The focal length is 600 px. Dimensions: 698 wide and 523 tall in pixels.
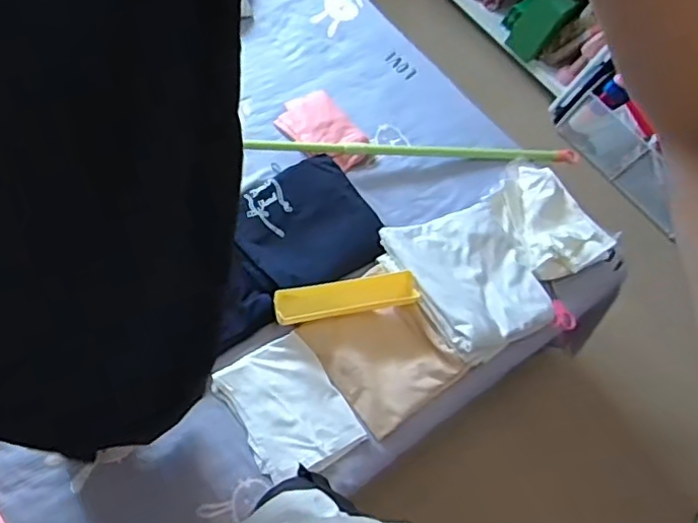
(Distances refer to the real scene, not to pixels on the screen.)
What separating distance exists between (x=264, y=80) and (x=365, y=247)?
0.454 metres

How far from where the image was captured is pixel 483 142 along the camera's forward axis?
1.440 m

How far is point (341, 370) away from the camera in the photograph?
107.9 cm

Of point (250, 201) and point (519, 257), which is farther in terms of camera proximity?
point (519, 257)

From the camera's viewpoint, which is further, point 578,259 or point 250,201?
point 578,259

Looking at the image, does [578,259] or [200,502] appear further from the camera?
[578,259]

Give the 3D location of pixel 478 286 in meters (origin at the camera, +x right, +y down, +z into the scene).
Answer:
(0.224, 0.043, 1.173)

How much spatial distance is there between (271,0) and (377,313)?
82.1 centimetres

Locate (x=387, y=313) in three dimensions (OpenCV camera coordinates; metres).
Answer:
(0.063, 0.093, 1.153)

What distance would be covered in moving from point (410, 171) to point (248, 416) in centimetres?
63.7

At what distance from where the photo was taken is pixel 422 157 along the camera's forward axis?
134.5 centimetres

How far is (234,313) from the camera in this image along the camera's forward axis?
44.00 inches

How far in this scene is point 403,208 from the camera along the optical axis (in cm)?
127.2

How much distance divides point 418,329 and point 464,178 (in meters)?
0.368

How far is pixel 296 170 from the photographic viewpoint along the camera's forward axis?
1198mm

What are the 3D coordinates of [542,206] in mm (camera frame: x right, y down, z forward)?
(377, -115, 1326)

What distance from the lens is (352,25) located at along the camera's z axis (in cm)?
143.3

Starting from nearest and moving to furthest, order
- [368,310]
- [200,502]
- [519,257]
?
[200,502] → [368,310] → [519,257]

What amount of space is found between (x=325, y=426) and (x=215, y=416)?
0.184m

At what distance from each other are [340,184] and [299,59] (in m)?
0.347

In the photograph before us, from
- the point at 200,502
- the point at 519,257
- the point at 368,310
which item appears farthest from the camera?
the point at 519,257

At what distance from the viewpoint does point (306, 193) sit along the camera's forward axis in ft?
3.908

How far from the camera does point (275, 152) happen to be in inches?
49.05
